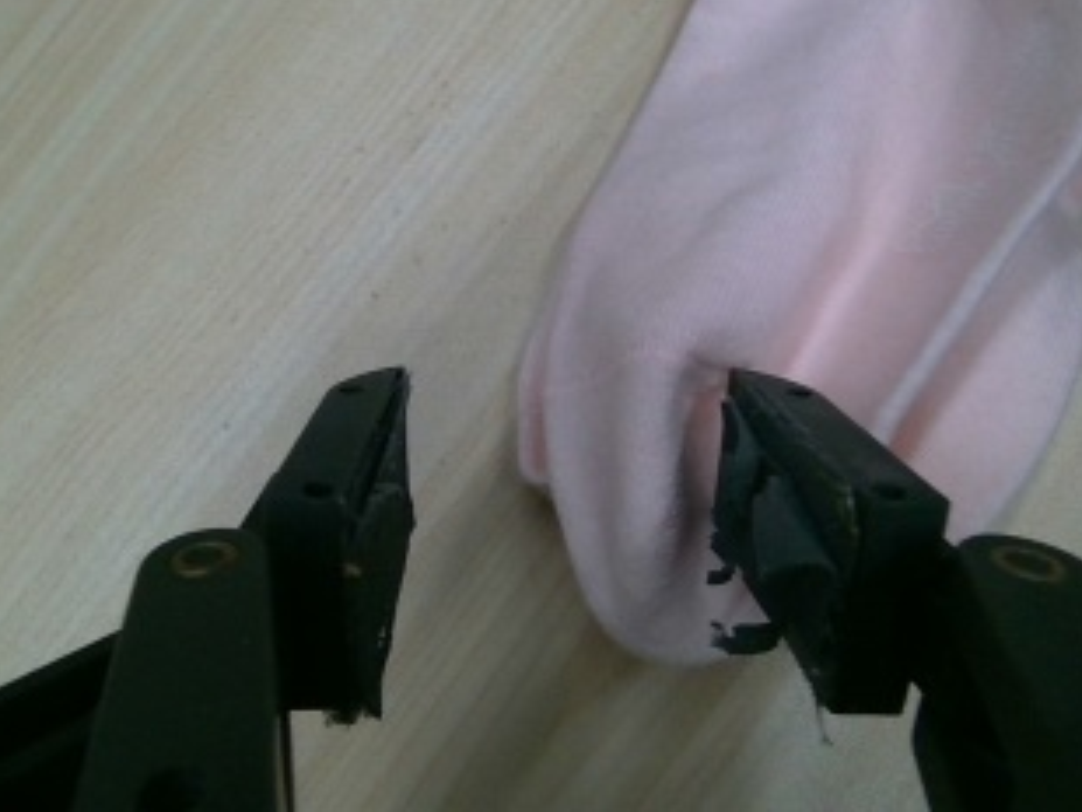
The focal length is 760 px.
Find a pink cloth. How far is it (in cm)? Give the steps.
Location: (828, 243)
Edge pixels: (614, 157), (1074, 379)
Size in the image = √((1074 − 614)² + (379 − 157)²) = 511 px
True size ≈ 8.5 cm
Depth = focal length × true size / size in the image = 760 × 8.5 / 511 = 12.6 cm
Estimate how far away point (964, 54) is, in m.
0.129
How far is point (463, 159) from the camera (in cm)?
13.9
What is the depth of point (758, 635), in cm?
9.7
